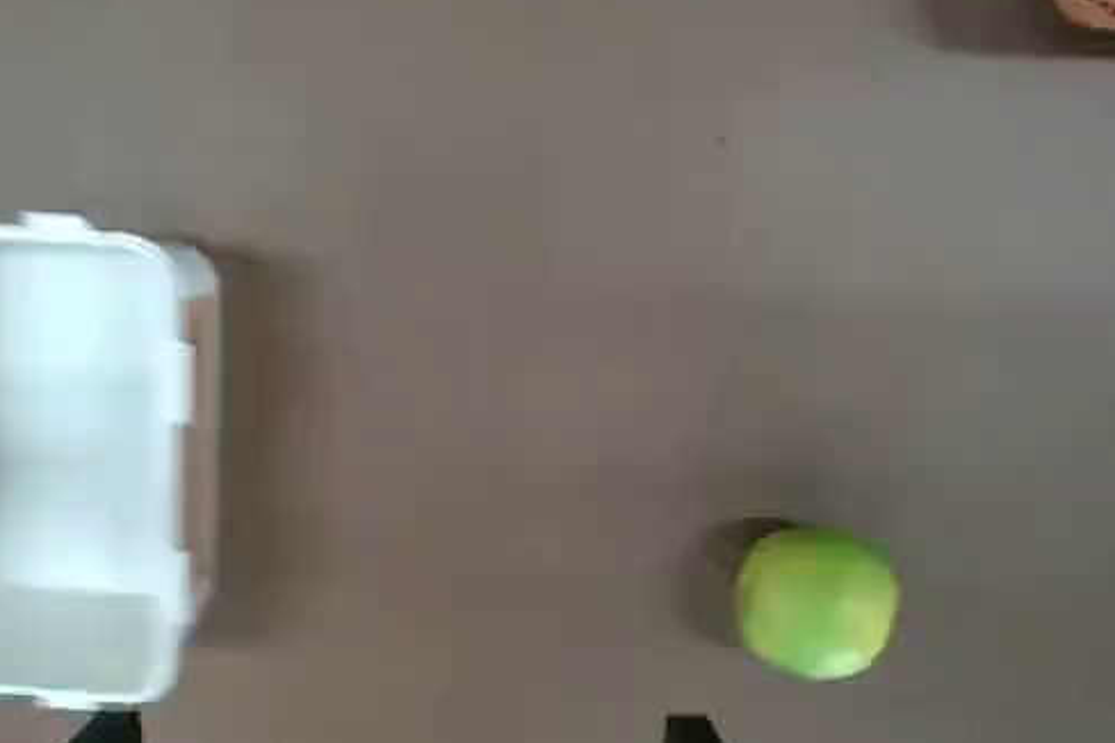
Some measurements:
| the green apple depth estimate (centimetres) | 45 |
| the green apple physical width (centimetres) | 8 |
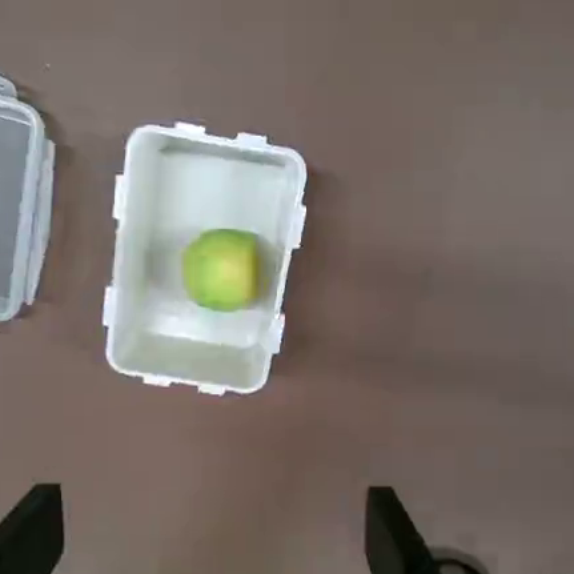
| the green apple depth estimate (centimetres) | 48 |
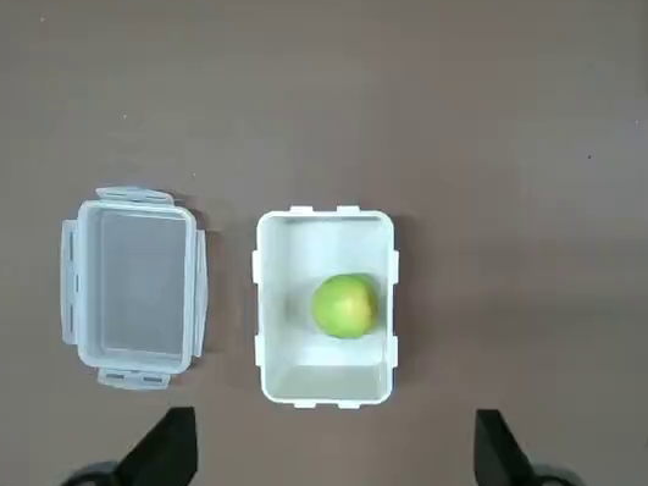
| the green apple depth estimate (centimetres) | 56 |
